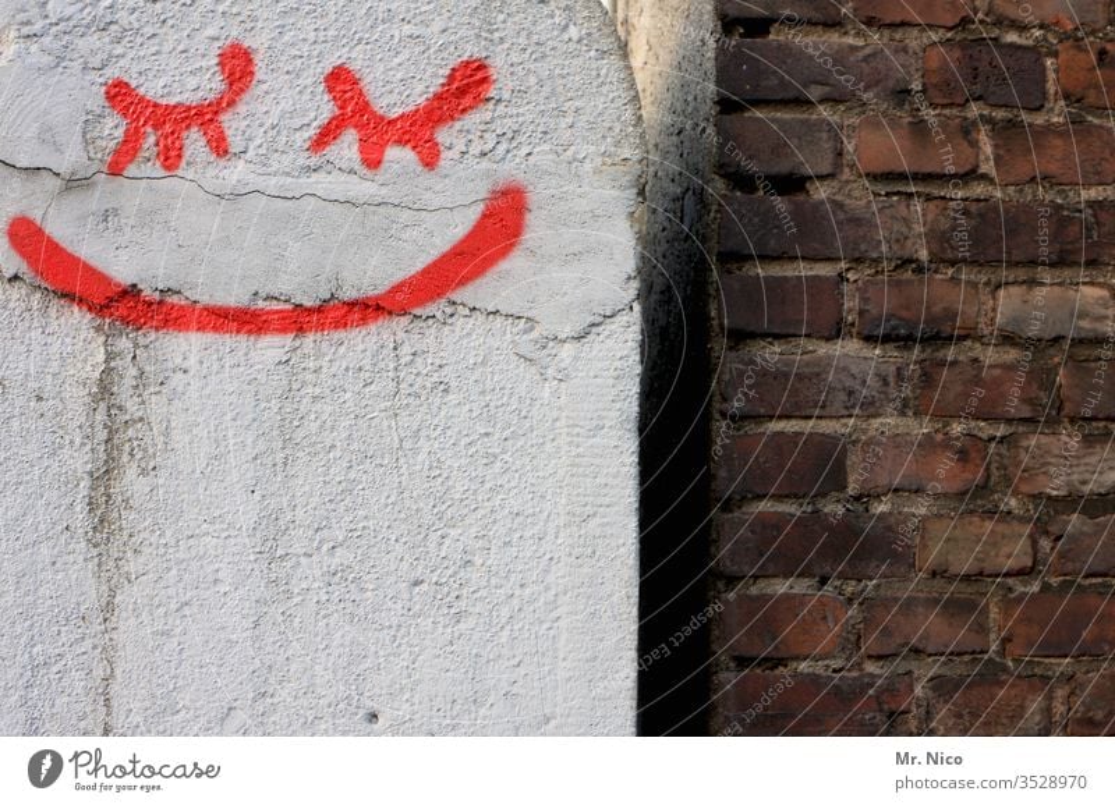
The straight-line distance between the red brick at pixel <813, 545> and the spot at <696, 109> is 0.56 m.
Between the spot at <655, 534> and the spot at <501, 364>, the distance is 0.32 m.
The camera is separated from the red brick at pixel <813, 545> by 2.07 m.
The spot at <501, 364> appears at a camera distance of 1.97 m.
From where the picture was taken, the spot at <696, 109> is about 2.13 m away.
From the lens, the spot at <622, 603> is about 1.98 m away.
